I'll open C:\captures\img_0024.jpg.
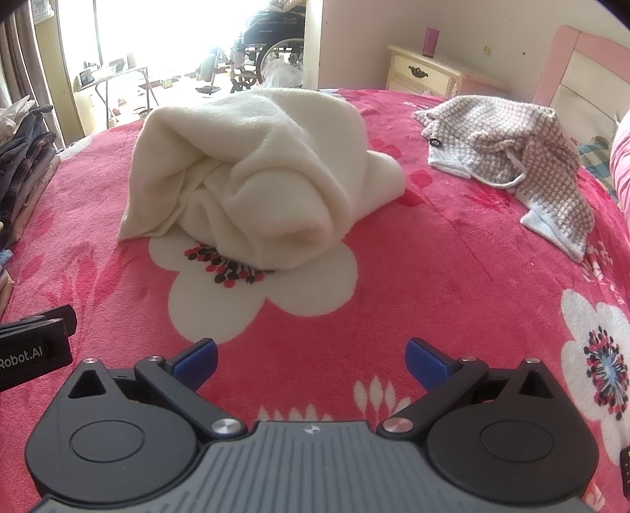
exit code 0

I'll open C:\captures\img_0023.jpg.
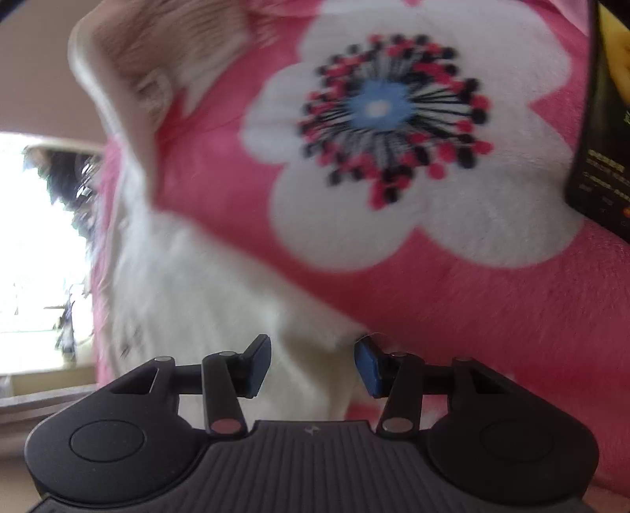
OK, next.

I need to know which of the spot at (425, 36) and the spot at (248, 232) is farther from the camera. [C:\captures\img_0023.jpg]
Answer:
The spot at (248, 232).
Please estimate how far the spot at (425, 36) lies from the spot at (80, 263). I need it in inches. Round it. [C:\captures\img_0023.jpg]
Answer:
~140 inches.
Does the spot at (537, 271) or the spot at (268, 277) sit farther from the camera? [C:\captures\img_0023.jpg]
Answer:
The spot at (268, 277).
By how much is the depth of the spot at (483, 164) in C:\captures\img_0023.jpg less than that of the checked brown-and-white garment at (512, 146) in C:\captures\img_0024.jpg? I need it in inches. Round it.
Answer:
12 inches.
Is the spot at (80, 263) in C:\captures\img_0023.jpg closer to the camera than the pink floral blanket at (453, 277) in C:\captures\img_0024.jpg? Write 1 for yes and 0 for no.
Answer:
0
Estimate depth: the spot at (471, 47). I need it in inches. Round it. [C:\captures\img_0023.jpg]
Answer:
~4 inches.
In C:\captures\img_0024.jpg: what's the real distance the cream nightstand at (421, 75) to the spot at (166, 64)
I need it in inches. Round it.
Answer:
~101 inches.
